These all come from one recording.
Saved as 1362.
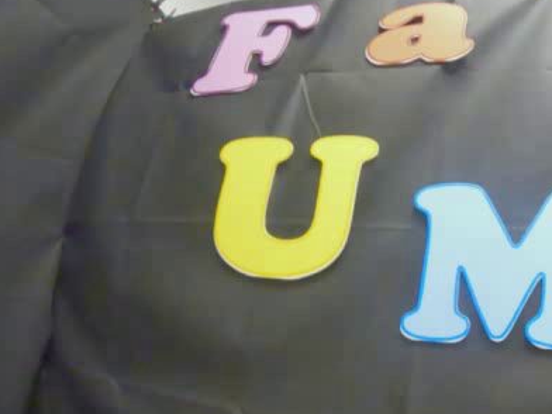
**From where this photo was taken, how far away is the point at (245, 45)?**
114.1 centimetres.

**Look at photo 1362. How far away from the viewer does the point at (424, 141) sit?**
85.4 centimetres.

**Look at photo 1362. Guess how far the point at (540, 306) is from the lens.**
65.6 centimetres.

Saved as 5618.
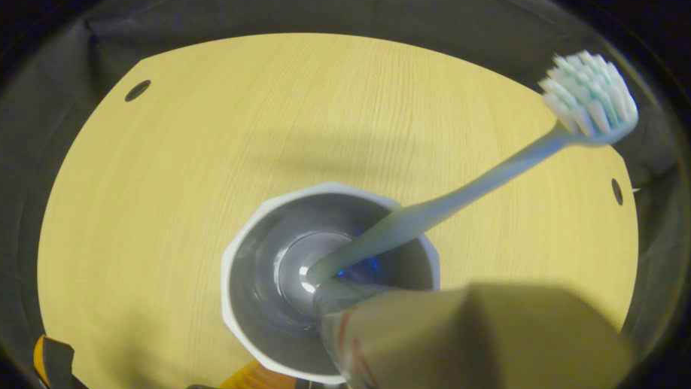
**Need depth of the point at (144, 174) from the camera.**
19.1 centimetres.

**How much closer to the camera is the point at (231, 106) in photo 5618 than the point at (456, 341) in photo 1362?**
47.1 centimetres.

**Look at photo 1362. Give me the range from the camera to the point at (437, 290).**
74.0 centimetres.

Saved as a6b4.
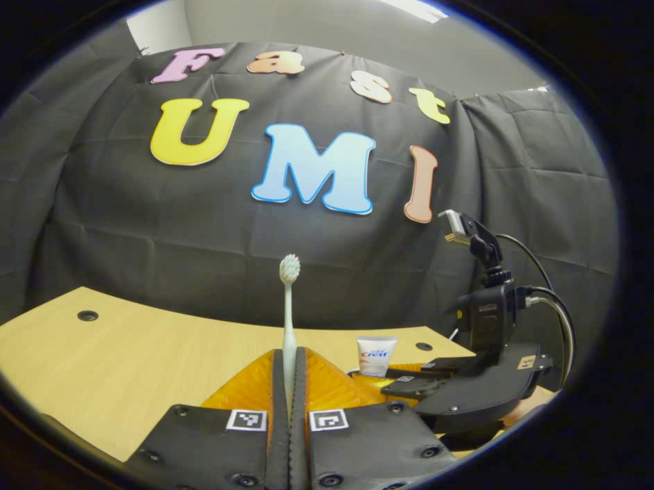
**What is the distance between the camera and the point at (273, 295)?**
69.6 centimetres.

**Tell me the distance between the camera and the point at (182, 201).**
58.6 centimetres.

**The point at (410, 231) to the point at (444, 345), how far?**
47.3 centimetres.

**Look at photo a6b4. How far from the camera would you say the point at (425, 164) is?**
79.0 centimetres.

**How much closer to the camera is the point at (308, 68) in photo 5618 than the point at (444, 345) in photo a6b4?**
33.5 centimetres.

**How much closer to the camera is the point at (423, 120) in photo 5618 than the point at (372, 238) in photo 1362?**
60.0 centimetres.

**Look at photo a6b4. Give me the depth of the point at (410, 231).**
79.3 centimetres.

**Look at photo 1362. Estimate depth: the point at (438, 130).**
85.1 centimetres.

